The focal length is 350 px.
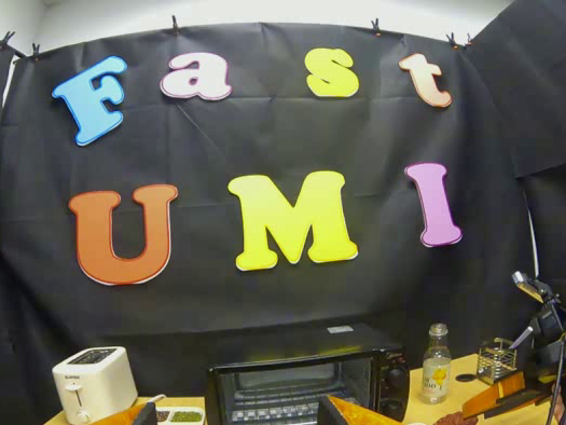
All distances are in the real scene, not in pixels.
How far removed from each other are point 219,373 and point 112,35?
4.187 ft

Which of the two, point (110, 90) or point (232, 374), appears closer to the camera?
point (232, 374)

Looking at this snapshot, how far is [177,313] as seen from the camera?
783 millimetres

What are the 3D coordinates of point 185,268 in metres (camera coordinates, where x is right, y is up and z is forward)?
(-0.240, -0.155, 0.821)

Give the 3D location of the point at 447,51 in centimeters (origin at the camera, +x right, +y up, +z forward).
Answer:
(68.7, 76.3, 114.7)

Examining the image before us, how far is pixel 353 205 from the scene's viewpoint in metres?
0.948

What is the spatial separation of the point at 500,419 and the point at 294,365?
0.408m

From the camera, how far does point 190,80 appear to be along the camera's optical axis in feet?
3.208

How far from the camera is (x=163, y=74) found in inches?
37.95

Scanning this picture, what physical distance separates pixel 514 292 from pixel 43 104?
1660 millimetres

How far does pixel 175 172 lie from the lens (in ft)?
2.951

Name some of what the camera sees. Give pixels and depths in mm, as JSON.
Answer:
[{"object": "black electric oven", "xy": [307, 378], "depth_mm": 623}, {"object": "white toaster", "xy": [95, 383], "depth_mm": 482}, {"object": "small dish", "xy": [180, 420], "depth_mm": 519}]

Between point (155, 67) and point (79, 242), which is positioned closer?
point (79, 242)

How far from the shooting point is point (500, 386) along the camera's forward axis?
0.342 meters

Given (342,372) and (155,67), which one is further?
(155,67)

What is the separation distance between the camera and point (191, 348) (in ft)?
2.514

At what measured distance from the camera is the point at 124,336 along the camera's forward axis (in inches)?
29.21

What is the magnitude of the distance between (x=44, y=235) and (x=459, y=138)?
1.290 m
